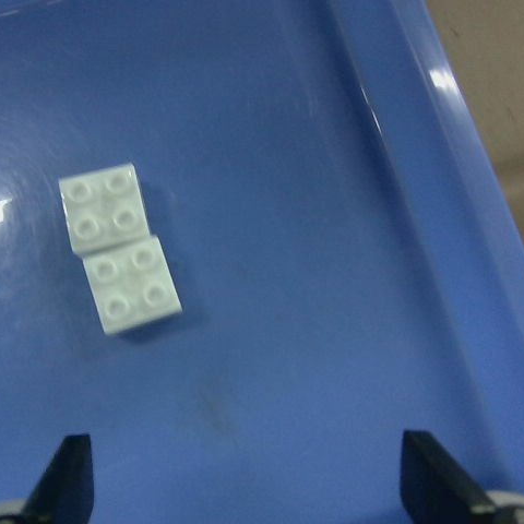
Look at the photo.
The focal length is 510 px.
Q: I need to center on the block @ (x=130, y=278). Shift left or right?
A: left
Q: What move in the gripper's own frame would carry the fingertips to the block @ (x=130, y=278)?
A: left by 4.3 cm, up by 4.5 cm and forward by 5.2 cm
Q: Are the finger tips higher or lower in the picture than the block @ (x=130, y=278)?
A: lower
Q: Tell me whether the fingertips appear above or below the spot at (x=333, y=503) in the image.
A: above
